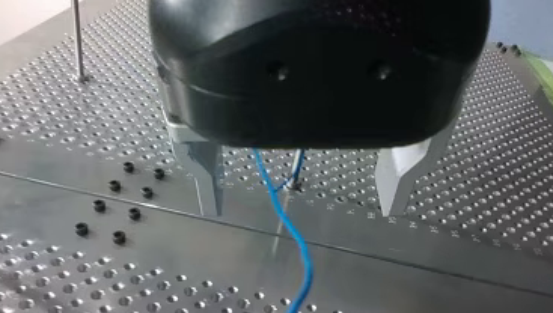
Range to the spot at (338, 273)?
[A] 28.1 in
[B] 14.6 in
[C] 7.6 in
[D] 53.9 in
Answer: [B] 14.6 in
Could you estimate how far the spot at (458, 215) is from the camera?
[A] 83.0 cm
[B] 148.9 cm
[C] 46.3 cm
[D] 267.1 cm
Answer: [C] 46.3 cm
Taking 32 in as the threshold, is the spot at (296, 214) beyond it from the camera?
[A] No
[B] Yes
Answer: [A] No
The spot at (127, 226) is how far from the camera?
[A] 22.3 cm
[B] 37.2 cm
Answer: [B] 37.2 cm
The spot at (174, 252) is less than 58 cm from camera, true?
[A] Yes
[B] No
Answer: [A] Yes
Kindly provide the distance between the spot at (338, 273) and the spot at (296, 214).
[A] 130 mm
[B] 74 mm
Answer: [B] 74 mm
